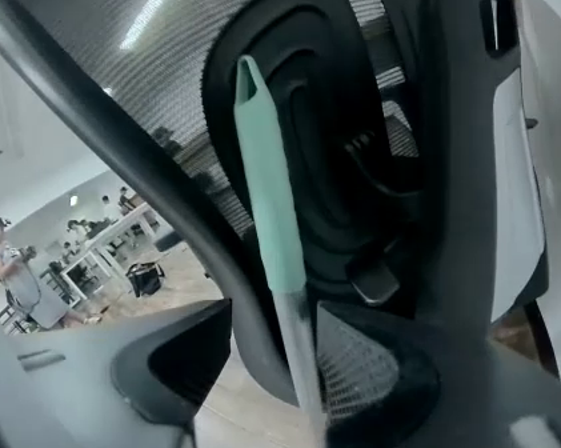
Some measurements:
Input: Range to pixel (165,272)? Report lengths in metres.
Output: I'd say 2.059 m.
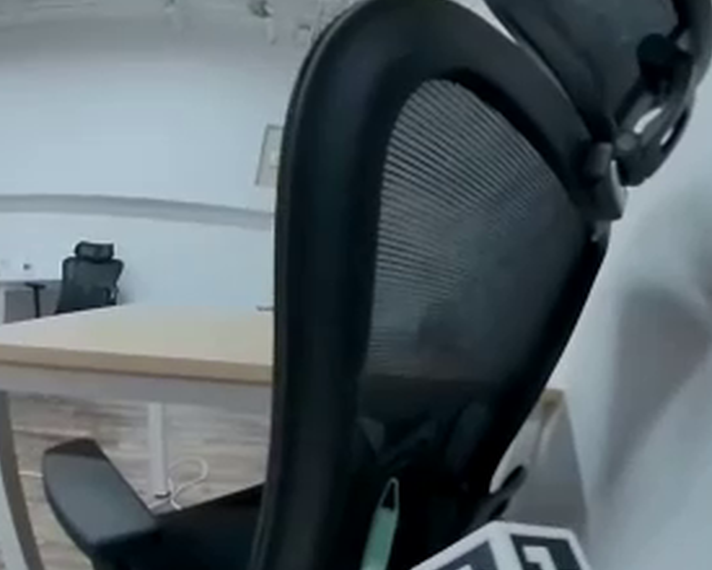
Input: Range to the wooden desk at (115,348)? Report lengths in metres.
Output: I'd say 0.551 m.
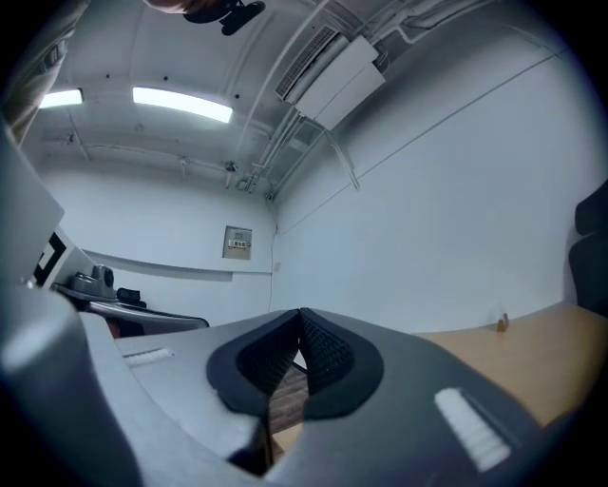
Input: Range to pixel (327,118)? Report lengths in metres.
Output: I'd say 1.319 m.
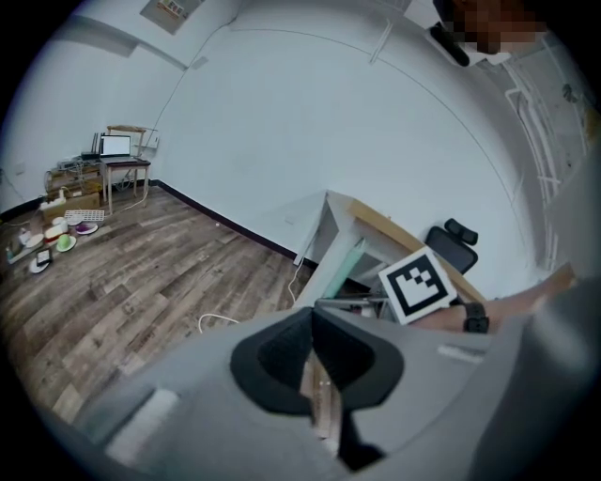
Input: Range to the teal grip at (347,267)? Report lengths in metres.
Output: I'd say 0.262 m.
